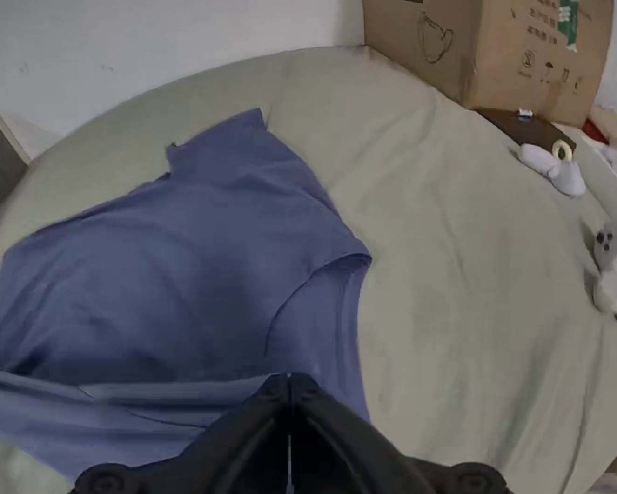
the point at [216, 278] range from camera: 232 mm
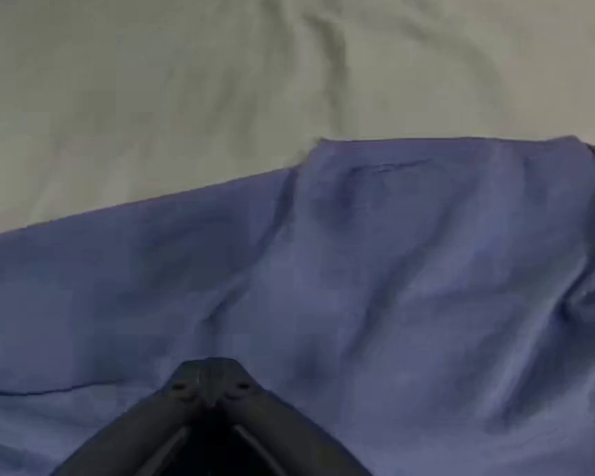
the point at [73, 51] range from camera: 352 mm
